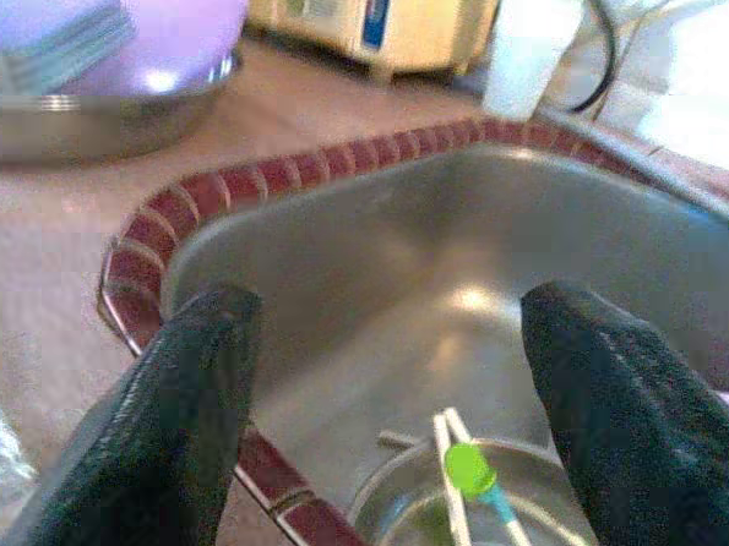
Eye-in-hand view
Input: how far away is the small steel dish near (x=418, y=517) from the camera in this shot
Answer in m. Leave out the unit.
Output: 0.240
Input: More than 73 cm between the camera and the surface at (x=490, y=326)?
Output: No.
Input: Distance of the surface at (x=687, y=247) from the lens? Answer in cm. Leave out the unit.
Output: 30.7
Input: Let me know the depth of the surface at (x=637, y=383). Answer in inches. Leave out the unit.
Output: 2.6
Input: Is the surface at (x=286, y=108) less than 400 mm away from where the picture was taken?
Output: Yes.
